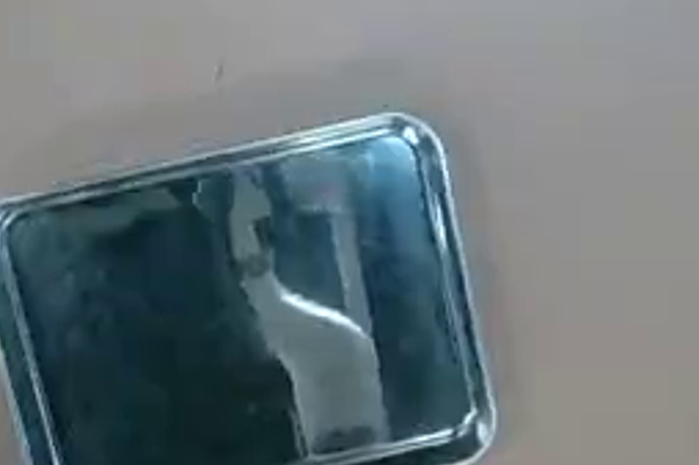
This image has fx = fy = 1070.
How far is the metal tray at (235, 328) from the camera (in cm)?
60.4
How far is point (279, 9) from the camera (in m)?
0.586
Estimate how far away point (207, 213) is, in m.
0.590
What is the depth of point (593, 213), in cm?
59.9
